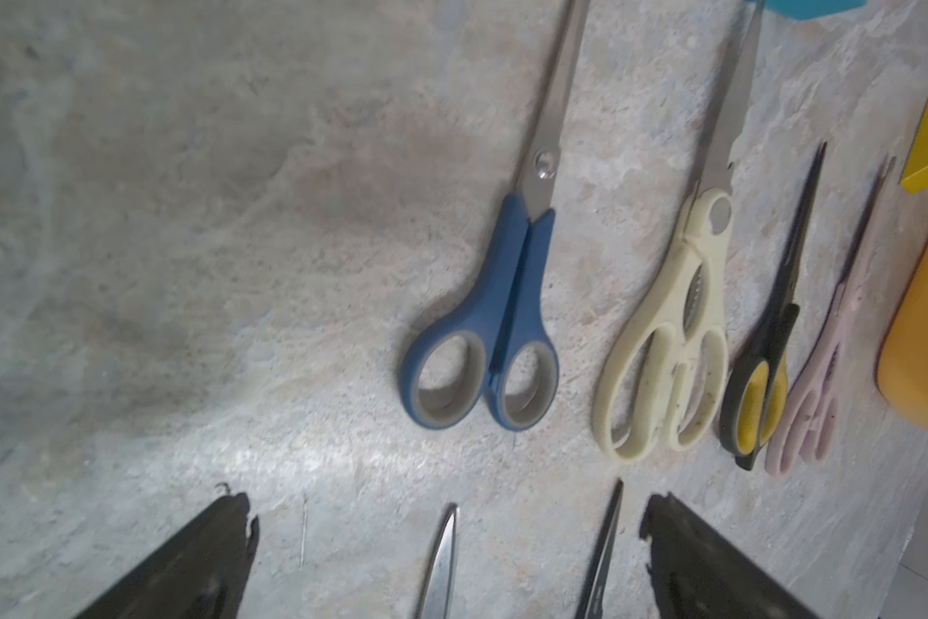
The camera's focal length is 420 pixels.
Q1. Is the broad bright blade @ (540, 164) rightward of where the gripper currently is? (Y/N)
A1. Y

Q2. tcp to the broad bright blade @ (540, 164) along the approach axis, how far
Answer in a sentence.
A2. The broad bright blade @ (540, 164) lies ahead of the gripper tips, along the gripper axis, by 3.3 inches.

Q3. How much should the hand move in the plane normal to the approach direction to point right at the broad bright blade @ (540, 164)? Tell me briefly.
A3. You'd move 1.2 inches right and 2.1 inches up.

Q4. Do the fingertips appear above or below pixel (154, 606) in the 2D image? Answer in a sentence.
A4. In the 2D image, the fingertips are above pixel (154, 606).

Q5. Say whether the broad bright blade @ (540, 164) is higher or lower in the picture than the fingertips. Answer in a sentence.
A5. The broad bright blade @ (540, 164) is higher in the picture.

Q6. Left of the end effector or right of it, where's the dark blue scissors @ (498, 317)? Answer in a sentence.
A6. To grasp the dark blue scissors @ (498, 317), the jaws have to slide right.

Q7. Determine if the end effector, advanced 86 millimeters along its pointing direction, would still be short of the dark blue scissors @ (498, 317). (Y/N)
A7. N

